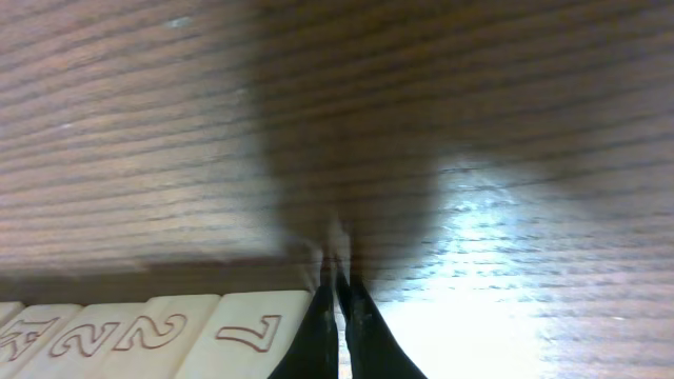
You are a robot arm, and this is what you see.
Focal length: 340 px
the spot at pixel (586, 279) distance from the spot at pixel (100, 41) (inches)	4.8
viewer distance to the spot at pixel (607, 276) (inches)	3.1
the spot at pixel (640, 225) z distance from camera (inches)	2.8
camera depth of the spot at pixel (359, 301) (inches)	3.2
